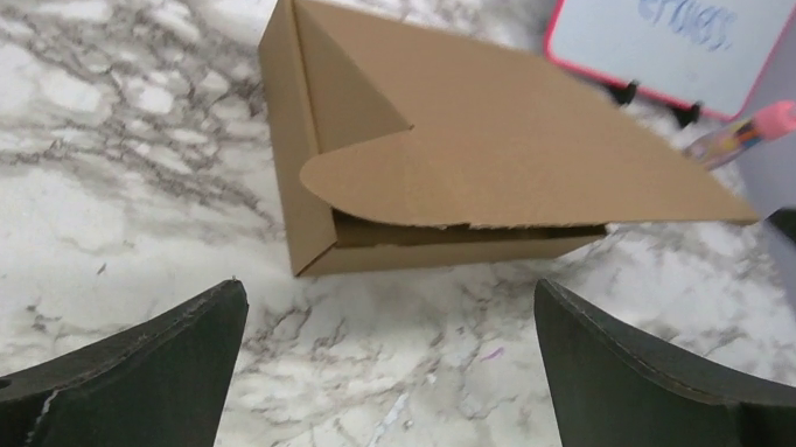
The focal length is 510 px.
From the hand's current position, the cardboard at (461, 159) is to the right.
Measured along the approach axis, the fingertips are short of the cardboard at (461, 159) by 88 millimetres.
